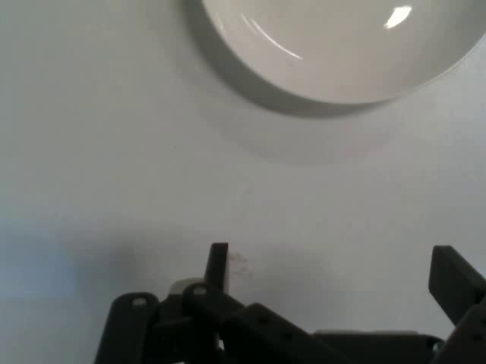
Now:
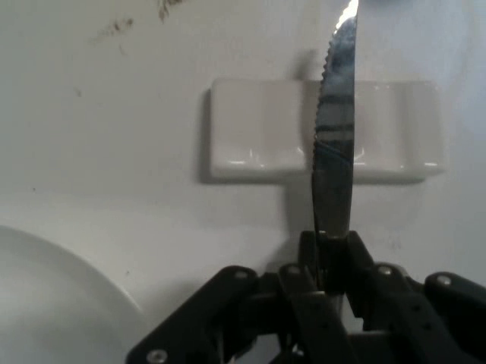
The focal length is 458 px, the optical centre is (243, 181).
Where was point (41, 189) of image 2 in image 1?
out of view
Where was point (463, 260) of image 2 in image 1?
out of view
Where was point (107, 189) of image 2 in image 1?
out of view
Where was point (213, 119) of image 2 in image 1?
out of view
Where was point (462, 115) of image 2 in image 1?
out of view
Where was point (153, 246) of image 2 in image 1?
out of view
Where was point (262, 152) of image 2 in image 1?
out of view
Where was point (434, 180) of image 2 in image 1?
out of view
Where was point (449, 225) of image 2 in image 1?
out of view
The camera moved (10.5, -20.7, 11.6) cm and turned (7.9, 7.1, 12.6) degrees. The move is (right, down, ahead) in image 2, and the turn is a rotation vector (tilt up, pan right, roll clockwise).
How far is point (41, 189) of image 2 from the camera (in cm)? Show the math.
Match in image 1: out of view, so can't triangulate
Depth by eye: about 20.1 cm
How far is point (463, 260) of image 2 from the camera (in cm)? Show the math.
Match in image 1: out of view, so can't triangulate
Depth by eye: about 21.6 cm
